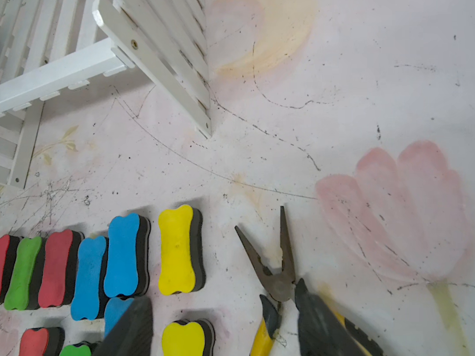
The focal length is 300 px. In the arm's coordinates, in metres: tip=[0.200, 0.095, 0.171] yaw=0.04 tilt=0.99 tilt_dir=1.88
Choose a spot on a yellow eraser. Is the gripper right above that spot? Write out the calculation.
Yellow eraser: at (180, 223)
Where the gripper would land: (302, 309)
Error right in the picture ≈ -0.099 m
Error up in the picture ≈ 0.065 m
Picture right, in the arm's axes = (cos(yaw), sin(yaw)) = (cos(0.04), sin(0.04)) = (0.999, 0.040)
Picture up, in the arm's axes = (-sin(yaw), cos(yaw)) = (-0.040, 0.999)
Move = error right × picture right + error up × picture up = -0.099 × (0.999, 0.040) + 0.065 × (-0.040, 0.999) = (-0.102, 0.061) m
Target = tip + move = (0.200, 0.095) + (-0.102, 0.061) = (0.098, 0.156) m
Length of the move = √((-0.102)² + 0.061²) = 0.119 m
Lined up (within 0.02 m)? 0.119 ≥ 0.02, so no
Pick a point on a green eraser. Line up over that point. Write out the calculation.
Green eraser: at (22, 295)
Where the gripper would land: (302, 309)
Error right in the picture ≈ -0.292 m
Error up in the picture ≈ 0.010 m
Picture right, in the arm's axes = (cos(yaw), sin(yaw)) = (cos(0.04), sin(0.04)) = (0.999, 0.040)
Picture up, in the arm's axes = (-sin(yaw), cos(yaw)) = (-0.040, 0.999)
Move = error right × picture right + error up × picture up = -0.292 × (0.999, 0.040) + 0.010 × (-0.040, 0.999) = (-0.292, -0.002) m
Target = tip + move = (0.200, 0.095) + (-0.292, -0.002) = (-0.092, 0.093) m
Length of the move = √((-0.292)² + (-0.002)²) = 0.292 m
Lined up before moving (within 0.02 m)? 0.292 ≥ 0.02, so no
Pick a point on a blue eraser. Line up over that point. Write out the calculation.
Blue eraser: at (90, 298)
Where the gripper would land: (302, 309)
Error right in the picture ≈ -0.197 m
Error up in the picture ≈ 0.007 m
Picture right, in the arm's axes = (cos(yaw), sin(yaw)) = (cos(0.04), sin(0.04)) = (0.999, 0.040)
Picture up, in the arm's axes = (-sin(yaw), cos(yaw)) = (-0.040, 0.999)
Move = error right × picture right + error up × picture up = -0.197 × (0.999, 0.040) + 0.007 × (-0.040, 0.999) = (-0.197, -0.001) m
Target = tip + move = (0.200, 0.095) + (-0.197, -0.001) = (0.003, 0.094) m
Length of the move = √((-0.197)² + (-0.001)²) = 0.197 m
Lined up before moving (within 0.02 m)? 0.197 ≥ 0.02, so no
